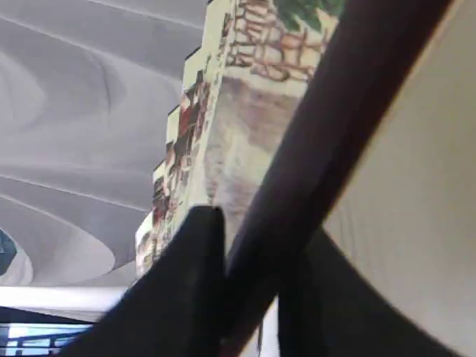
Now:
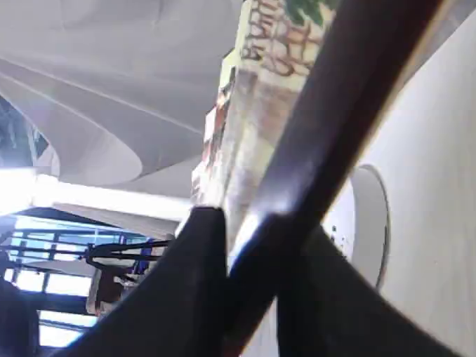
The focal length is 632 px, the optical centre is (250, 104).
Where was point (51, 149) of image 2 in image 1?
[21, 250]
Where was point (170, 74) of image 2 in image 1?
[127, 164]
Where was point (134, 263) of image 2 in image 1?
out of view
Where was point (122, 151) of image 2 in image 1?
[92, 244]
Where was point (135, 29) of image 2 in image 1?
[87, 124]
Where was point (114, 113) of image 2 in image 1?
[79, 208]
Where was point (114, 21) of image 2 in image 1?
[65, 118]
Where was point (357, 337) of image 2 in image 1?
on the gripper
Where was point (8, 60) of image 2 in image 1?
out of view
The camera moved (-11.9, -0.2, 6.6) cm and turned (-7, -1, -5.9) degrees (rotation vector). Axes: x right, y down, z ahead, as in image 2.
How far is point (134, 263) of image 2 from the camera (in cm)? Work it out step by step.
Same point in image 1: out of view, so can't triangulate
Depth by eye: about 351.9 cm
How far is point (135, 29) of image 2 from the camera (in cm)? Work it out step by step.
Same point in image 1: (87, 124)
Lens distortion: small
Without the rotation = (87, 124) rotated by (7, 1, 5.9) degrees = (101, 30)
Disparity in x = 101 - 135 = -34 px
Pixels from centre = 101 - 250 = -149 px
Depth = (focal length * move right - pixels from centre * move ahead) / disparity = (632 * (-11.9) - (-149) * 6.6) / (-34) = (-7520.8 - (-983.4)) / (-34) = -6537.4 / (-34) = 192.3 cm
